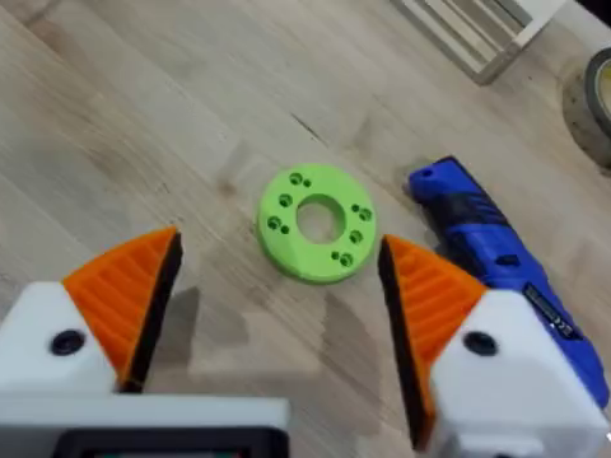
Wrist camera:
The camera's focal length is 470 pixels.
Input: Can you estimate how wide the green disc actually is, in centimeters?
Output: 9
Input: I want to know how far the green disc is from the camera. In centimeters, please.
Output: 34
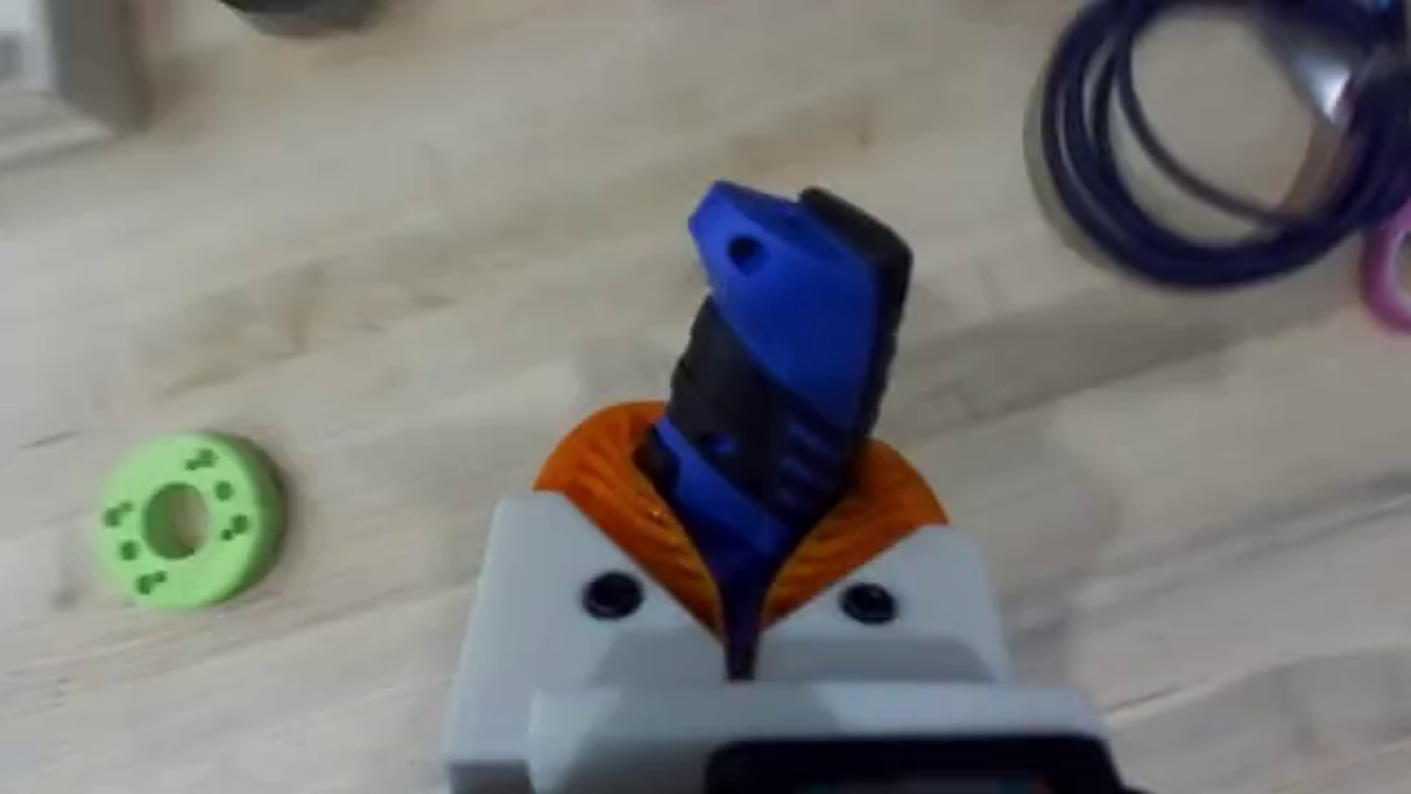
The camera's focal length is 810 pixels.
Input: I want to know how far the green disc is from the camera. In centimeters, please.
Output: 40
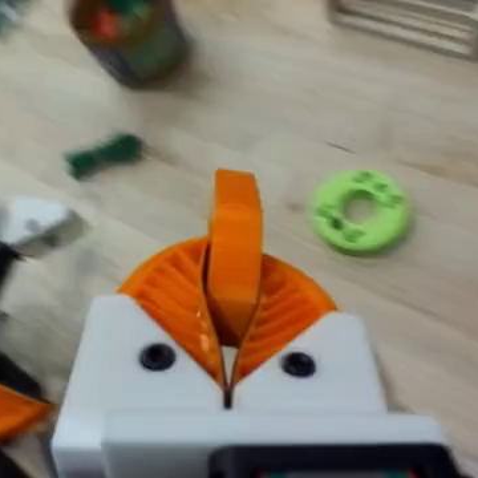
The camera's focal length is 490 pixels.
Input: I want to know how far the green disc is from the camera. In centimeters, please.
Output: 45
